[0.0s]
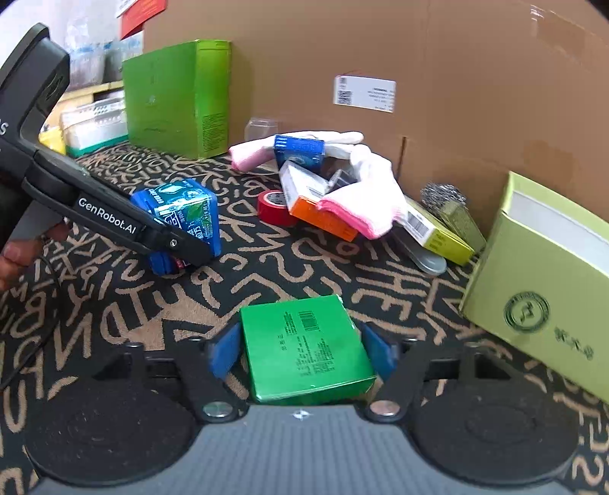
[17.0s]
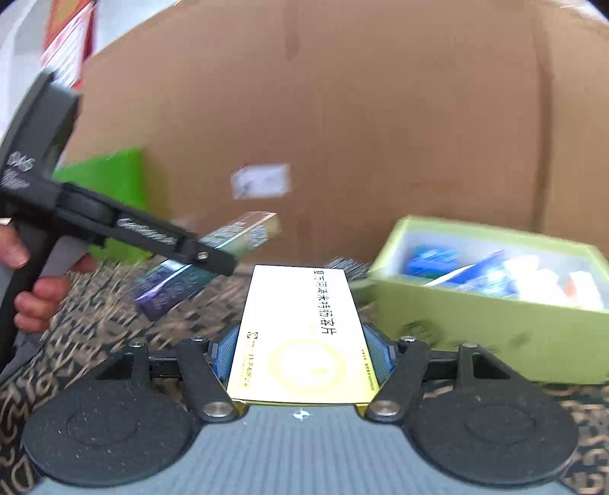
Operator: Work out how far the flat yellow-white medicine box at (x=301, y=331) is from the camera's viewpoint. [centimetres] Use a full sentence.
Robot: From the viewpoint of this photo, the flat yellow-white medicine box at (x=301, y=331) is 10.1 cm away.
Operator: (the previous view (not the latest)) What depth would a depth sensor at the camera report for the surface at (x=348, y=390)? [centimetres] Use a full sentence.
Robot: The estimated depth of the surface at (x=348, y=390) from the camera is 10.9 cm.
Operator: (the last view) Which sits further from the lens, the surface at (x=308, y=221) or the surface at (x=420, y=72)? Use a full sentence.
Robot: Of the surface at (x=420, y=72) and the surface at (x=308, y=221), the one with the larger depth is the surface at (x=308, y=221).
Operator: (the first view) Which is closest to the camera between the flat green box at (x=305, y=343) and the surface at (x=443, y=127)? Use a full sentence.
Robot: Of the two, the flat green box at (x=305, y=343) and the surface at (x=443, y=127), the one nearest the camera is the flat green box at (x=305, y=343).
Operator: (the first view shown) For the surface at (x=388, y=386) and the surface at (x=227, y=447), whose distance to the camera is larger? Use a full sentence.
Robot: Of the surface at (x=388, y=386) and the surface at (x=227, y=447), the one sitting further away is the surface at (x=388, y=386).
